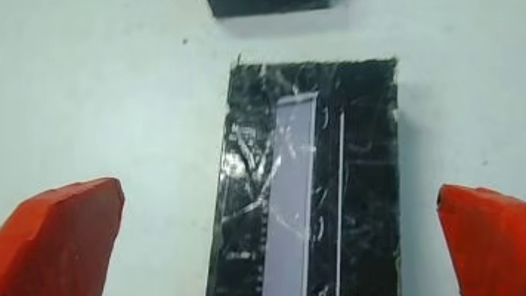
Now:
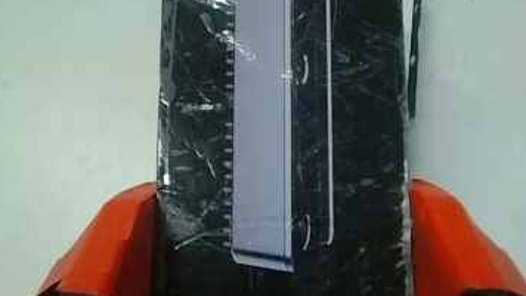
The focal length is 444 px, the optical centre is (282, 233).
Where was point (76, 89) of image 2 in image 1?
[33, 24]
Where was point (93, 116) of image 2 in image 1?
[54, 42]
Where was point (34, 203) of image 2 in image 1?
[33, 128]
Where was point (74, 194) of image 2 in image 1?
[60, 113]
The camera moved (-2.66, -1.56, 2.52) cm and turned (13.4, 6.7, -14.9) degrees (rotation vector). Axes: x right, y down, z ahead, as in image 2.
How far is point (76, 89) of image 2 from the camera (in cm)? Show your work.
Match in image 1: (33, 24)
Lens distortion: small
Corrected for the turn = (33, 24) rotated by (-13.4, -6.7, 14.9) degrees = (37, 70)
Disparity in x = 37 - 76 = -39 px
Pixels from centre = 37 - 282 = -245 px
Depth = (focal length * move right - pixels from centre * move ahead) / disparity = (444 * (-2.66) - (-245) * 2.52) / (-39) = (-1181.04 - (-617.4)) / (-39) = -563.64 / (-39) = 14.5 cm
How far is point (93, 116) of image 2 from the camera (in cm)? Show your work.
Match in image 1: (54, 42)
Lens distortion: small
Corrected for the turn = (54, 42) rotated by (-13.4, -6.7, 14.9) degrees = (51, 91)
Disparity in x = 51 - 93 = -42 px
Pixels from centre = 51 - 282 = -231 px
Depth = (focal length * move right - pixels from centre * move ahead) / disparity = (444 * (-2.66) - (-231) * 2.52) / (-42) = (-1181.04 - (-582.12)) / (-42) = -598.92 / (-42) = 14.3 cm
